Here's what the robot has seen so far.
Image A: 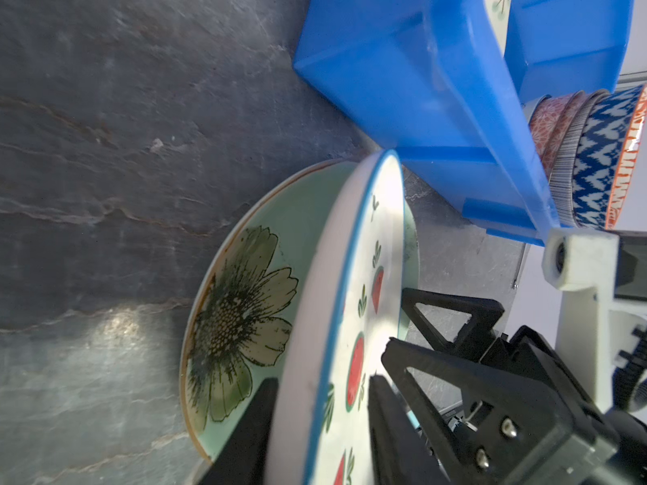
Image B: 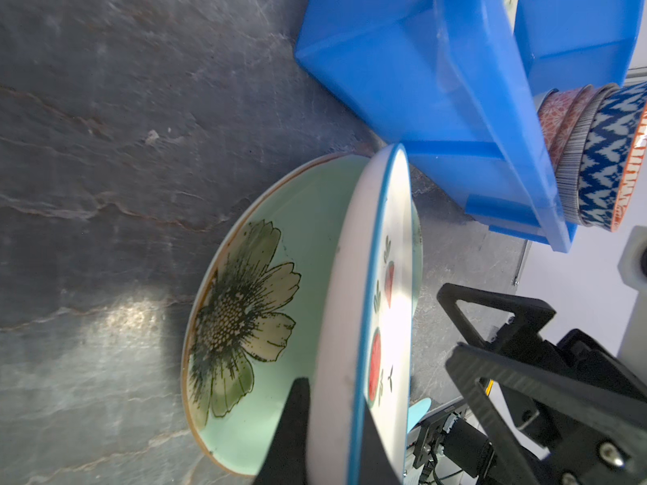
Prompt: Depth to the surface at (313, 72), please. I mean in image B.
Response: 14.4 centimetres

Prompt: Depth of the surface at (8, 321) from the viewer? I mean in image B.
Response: 9.4 centimetres

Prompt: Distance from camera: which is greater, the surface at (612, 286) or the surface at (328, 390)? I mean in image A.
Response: the surface at (612, 286)

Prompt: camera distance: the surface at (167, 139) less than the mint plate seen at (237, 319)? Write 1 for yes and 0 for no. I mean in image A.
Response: 1

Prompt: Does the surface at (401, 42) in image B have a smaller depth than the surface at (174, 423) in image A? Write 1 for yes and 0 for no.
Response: 1

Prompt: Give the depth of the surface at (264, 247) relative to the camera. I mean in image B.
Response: 14.3 centimetres

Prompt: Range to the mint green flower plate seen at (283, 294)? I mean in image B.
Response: 16.2 centimetres

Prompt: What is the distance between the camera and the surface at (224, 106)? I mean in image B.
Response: 12.5 centimetres

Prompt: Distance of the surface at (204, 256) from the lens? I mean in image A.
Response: 13.7 centimetres

